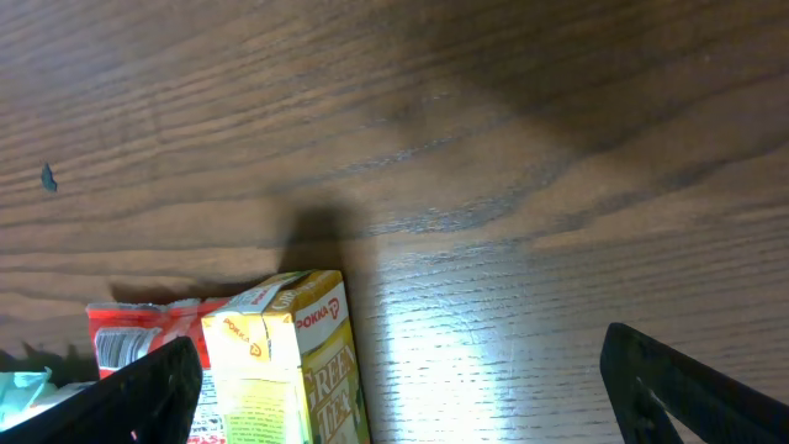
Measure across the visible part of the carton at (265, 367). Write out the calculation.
Actual size ≈ 6.1 cm
Opposite edges: (215, 376), (354, 353)
Apparent size = √((354 − 215)² + (376 − 353)²) = 141 px
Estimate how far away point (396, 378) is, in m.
0.19
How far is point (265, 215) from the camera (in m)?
0.20
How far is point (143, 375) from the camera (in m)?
0.08
